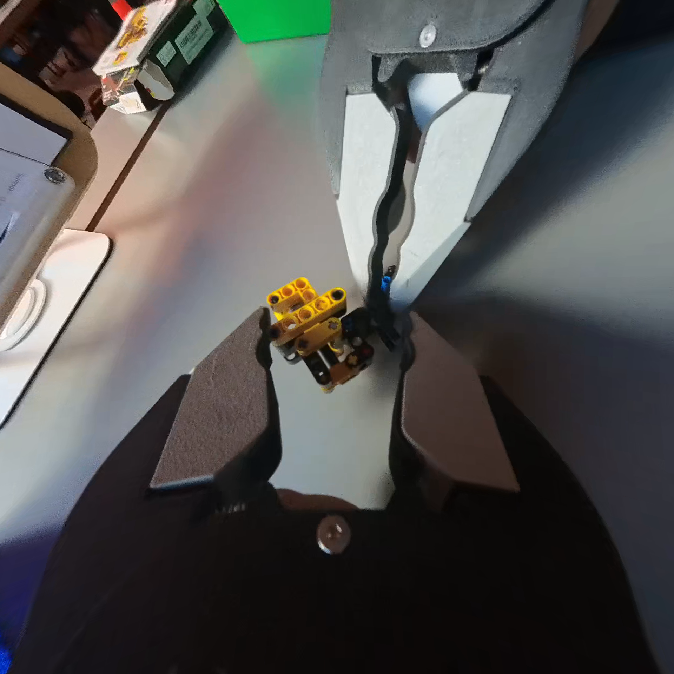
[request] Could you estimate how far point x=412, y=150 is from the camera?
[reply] 6.0 inches or so.
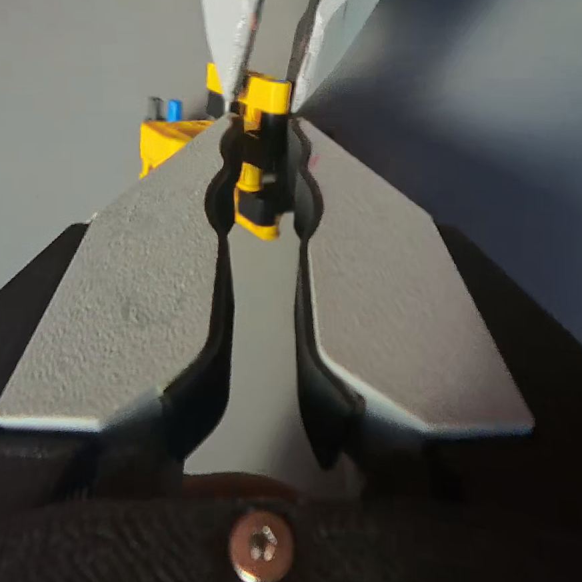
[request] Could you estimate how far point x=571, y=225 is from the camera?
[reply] 8.6 inches or so.
